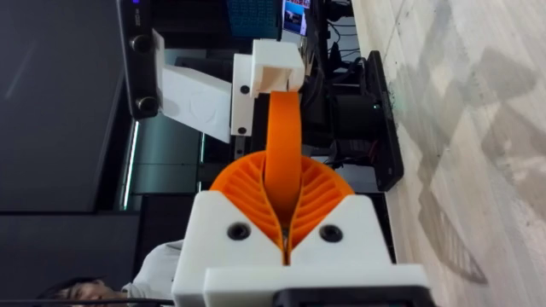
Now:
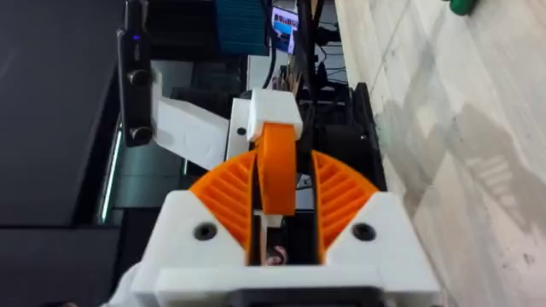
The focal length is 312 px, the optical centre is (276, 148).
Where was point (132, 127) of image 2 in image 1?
[138, 97]
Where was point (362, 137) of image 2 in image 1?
[375, 107]
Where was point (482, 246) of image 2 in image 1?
[503, 205]
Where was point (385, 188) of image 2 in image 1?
[399, 158]
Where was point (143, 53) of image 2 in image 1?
[144, 19]
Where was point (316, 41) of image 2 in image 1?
[328, 16]
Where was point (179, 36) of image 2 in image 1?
[191, 23]
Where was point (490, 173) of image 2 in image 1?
[512, 126]
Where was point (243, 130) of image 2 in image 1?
[246, 88]
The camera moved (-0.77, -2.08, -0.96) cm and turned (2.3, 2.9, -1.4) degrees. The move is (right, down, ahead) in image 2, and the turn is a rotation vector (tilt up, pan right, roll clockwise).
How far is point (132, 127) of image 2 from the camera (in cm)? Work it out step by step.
Same point in image 1: (138, 97)
Lens distortion: small
Corrected for the turn = (138, 97) rotated by (-2.3, -2.9, 1.4) degrees = (121, 105)
Shift in y = 105 - 127 = -22 px
Pixels from centre = 105 - 148 = -43 px
Depth = (focal length * move down - pixels from centre * move ahead) / shift = (312 * (-2.08) - (-43) * (-0.96)) / (-22) = (-648.96 - 41.28) / (-22) = -690.24 / (-22) = 31.4 cm
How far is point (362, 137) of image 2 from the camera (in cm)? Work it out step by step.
Same point in image 1: (375, 107)
Lens distortion: small
Corrected for the turn = (375, 107) rotated by (-2.3, -2.9, 1.4) degrees = (358, 122)
Shift in y = 122 - 137 = -15 px
Pixels from centre = 122 - 148 = -26 px
Depth = (focal length * move down - pixels from centre * move ahead) / shift = (312 * (-2.08) - (-26) * (-0.96)) / (-15) = (-648.96 - 24.96) / (-15) = -673.92 / (-15) = 44.9 cm
